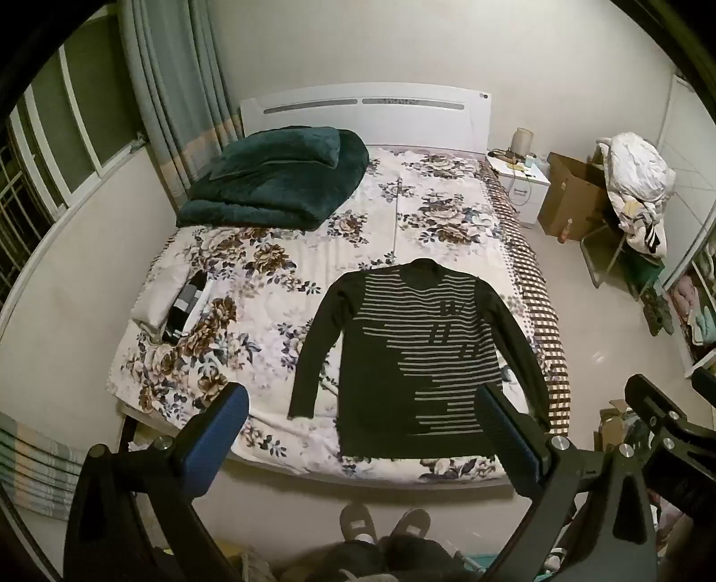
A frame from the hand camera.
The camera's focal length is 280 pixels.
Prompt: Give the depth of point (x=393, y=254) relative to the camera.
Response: Roughly 96.9 centimeters.

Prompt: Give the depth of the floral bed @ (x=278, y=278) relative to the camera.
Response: Roughly 92.2 centimeters.

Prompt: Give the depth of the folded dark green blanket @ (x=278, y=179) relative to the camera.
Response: Roughly 104.8 centimeters.

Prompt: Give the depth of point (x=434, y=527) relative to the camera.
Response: Roughly 74.7 centimeters.

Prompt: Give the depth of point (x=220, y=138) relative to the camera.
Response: Roughly 141.2 centimeters.

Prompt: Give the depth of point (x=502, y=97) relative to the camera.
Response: Roughly 126.0 centimeters.

